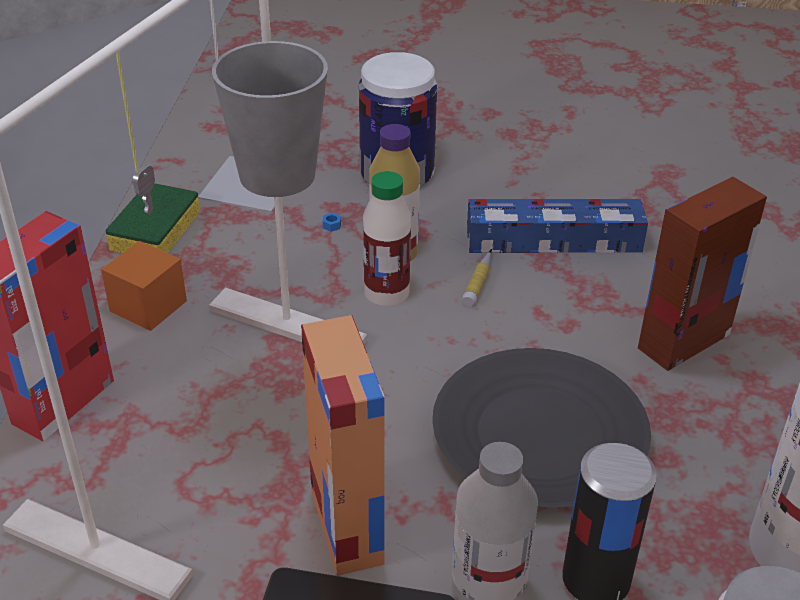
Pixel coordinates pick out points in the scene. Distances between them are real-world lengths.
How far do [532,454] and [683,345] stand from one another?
192 millimetres

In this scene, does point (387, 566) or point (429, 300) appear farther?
point (429, 300)

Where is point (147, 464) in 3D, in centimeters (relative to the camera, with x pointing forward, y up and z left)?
(96.0, -14.1, 21.7)

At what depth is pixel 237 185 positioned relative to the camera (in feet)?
4.20

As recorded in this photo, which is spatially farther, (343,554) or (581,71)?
(581,71)

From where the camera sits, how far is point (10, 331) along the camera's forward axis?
895 millimetres

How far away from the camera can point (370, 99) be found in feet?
3.95

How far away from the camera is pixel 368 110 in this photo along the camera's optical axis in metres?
1.22

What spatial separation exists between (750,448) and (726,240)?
18.4 centimetres

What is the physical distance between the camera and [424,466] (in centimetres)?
96.2

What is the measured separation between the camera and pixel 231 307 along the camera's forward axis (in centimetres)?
110.1

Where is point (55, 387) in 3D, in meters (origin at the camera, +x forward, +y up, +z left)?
(0.764, -0.060, 0.235)

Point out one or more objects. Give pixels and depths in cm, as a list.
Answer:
- bottle [387,241]: 107.1 cm
- nut [331,222]: 121.3 cm

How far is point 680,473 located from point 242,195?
1.910ft

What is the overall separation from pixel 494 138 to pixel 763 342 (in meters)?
0.44

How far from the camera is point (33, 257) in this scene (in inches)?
34.93

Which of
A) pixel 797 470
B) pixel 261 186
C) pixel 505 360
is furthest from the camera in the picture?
pixel 505 360

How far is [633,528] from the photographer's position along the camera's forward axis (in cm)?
79.4
